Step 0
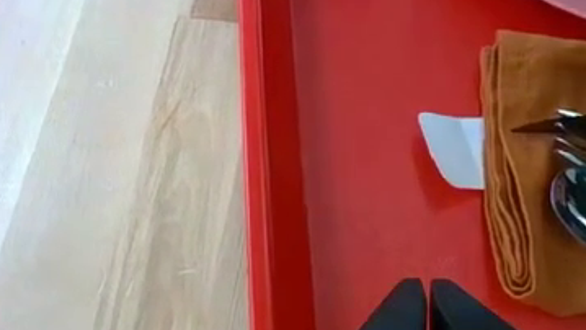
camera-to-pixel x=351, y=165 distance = 23.4 cm.
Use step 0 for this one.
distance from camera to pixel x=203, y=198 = 23.8 cm.
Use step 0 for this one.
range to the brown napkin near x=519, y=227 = 20.0 cm.
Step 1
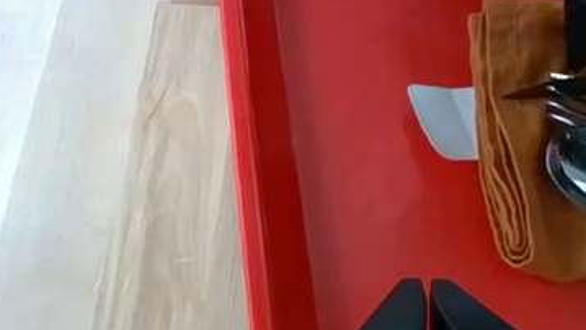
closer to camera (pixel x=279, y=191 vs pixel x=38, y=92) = Pixel x=279, y=191.
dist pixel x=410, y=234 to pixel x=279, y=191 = 5.8 cm.
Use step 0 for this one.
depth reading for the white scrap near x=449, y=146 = 22.9 cm.
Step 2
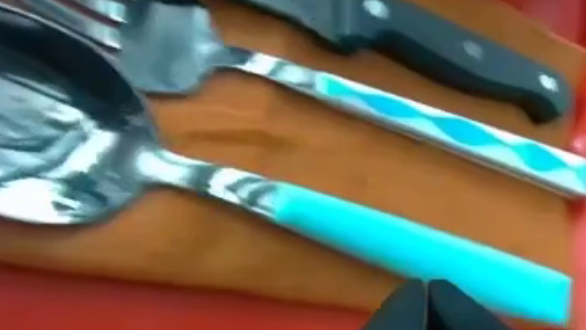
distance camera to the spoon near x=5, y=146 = 11.3 cm.
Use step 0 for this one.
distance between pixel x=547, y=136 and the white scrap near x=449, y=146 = 4.2 cm.
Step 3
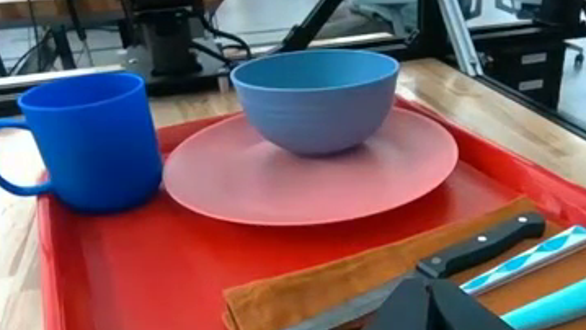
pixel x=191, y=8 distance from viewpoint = 70.8 cm.
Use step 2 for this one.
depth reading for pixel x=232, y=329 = 13.3 cm.
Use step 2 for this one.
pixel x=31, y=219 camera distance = 11.2 cm.
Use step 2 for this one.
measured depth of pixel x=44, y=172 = 11.5 cm.
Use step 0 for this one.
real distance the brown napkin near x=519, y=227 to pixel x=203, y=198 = 13.4 cm.
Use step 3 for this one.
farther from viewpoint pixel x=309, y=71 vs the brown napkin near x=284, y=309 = Pixel x=309, y=71.
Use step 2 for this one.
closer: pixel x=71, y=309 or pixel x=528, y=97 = Pixel x=71, y=309.
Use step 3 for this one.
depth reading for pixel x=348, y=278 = 31.3 cm.
